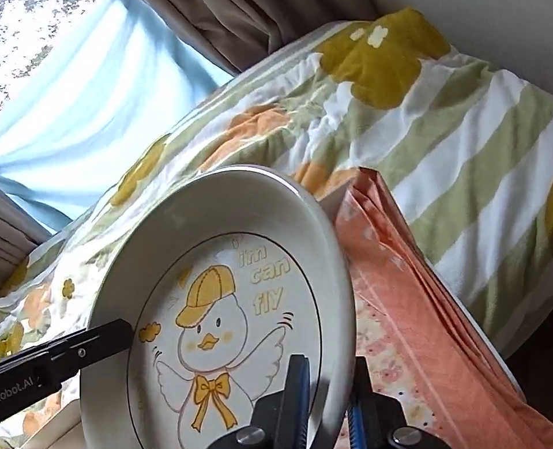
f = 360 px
Checking the spot at pixel (175, 94) against the spot at pixel (440, 282), the farther from the camera turns out to be the spot at pixel (175, 94).
From where the picture was taken, the spot at pixel (130, 414) is about 17 cm away.
The camera is separated from the spot at pixel (119, 101) by 127 cm.
The spot at pixel (124, 260) lies at roughly 20 cm from the camera.
The camera's distance to the spot at pixel (229, 163) comes out to 67 cm.
From the spot at pixel (119, 101) to the spot at pixel (130, 414) it is 138 cm.
The range from the camera to the spot at pixel (497, 122) is 45 cm.
